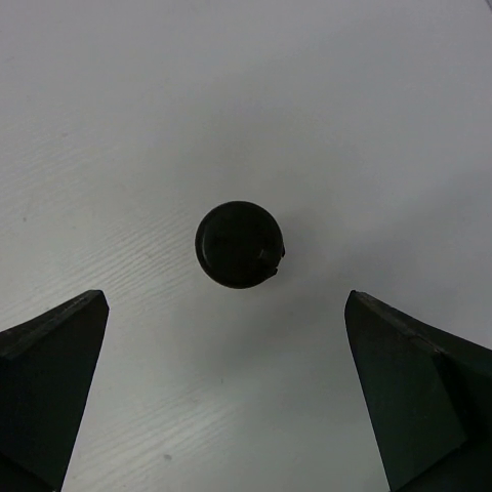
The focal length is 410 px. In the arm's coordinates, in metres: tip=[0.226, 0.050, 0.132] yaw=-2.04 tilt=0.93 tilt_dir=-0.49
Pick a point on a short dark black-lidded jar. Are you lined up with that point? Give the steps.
Short dark black-lidded jar: pixel (240, 246)
Where the gripper would land if lowered straight down: (222, 288)
Offset right in the image ≈ 0.007 m
Offset up in the image ≈ 0.023 m
Image right, in the arm's axes = (cos(yaw), sin(yaw)) = (cos(-2.04), sin(-2.04)) = (-0.452, -0.892)
Image up, in the arm's axes = (-sin(yaw), cos(yaw)) = (0.892, -0.452)
Move = offset right × image right + offset up × image up = 0.007 × (-0.452, -0.892) + 0.023 × (0.892, -0.452) = (0.017, -0.017) m
New position = tip + move = (0.226, 0.050) + (0.017, -0.017) = (0.243, 0.033) m
Length of the move = √(0.017² + (-0.017)²) = 0.024 m
Lined up (within 0.02 m)? 0.024 ≥ 0.02, so no
